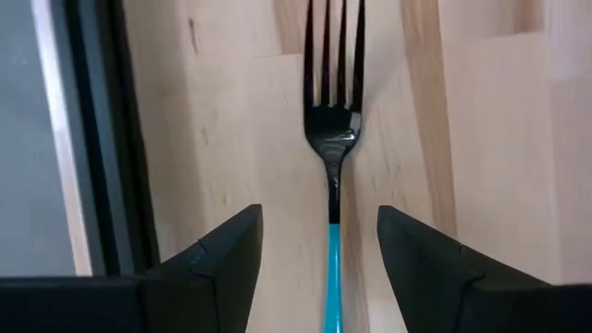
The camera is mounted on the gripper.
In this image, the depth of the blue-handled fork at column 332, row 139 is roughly 0.130 meters.
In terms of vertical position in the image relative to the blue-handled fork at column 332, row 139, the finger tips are further down.
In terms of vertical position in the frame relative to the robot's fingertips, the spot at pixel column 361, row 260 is further down.
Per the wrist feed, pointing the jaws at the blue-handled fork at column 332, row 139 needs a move up.
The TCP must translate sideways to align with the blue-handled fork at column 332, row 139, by 0.004 meters right.
